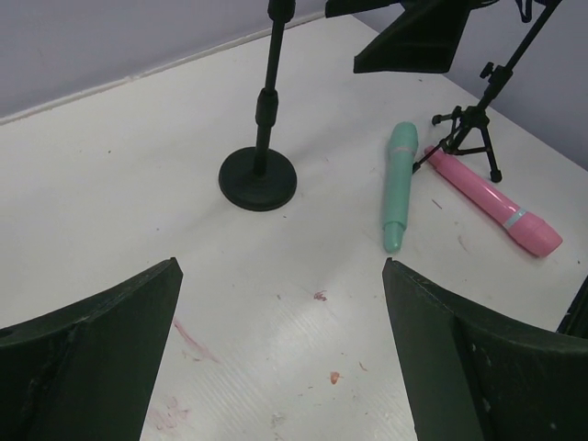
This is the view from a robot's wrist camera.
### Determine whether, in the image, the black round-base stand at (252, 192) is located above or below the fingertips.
The black round-base stand at (252, 192) appears above the fingertips in the image.

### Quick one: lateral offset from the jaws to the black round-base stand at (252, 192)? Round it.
Should be 5cm left.

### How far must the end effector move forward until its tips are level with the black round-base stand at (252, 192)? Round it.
About 26cm, forward only.

